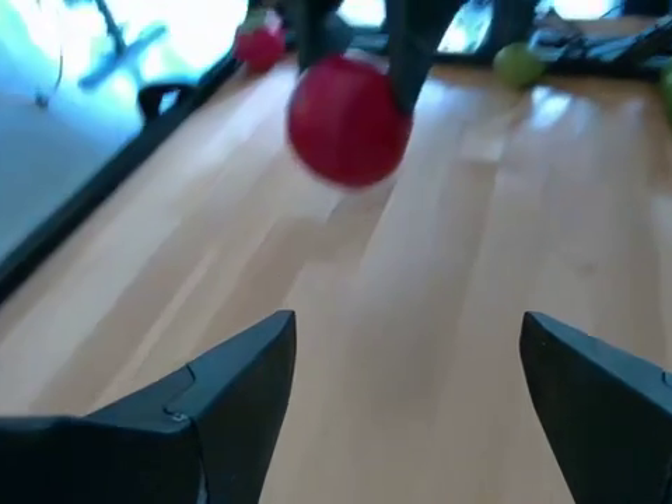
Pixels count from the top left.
[request] Distance of the spot at (221, 384) from the lens?
[a] 73mm [b] 105mm
[reply] a
[request] The spot at (34, 139) or the spot at (466, 317): which one is nearer the camera?
[a] the spot at (34, 139) [b] the spot at (466, 317)
[reply] b
[request] Checking: how far is the spot at (339, 51) from my camera right now?
[a] 287mm [b] 177mm
[reply] a
[request] Estimate depth: the spot at (223, 87).
[a] 637mm [b] 1309mm
[reply] a
[request] Distance of the spot at (223, 87) relative to the spot at (34, 139)?
[a] 950mm [b] 1502mm [c] 2374mm [d] 3754mm
[reply] c
[request] Distance of the spot at (448, 242) from the lens?
[a] 393mm [b] 1175mm [c] 680mm [d] 2030mm
[reply] a
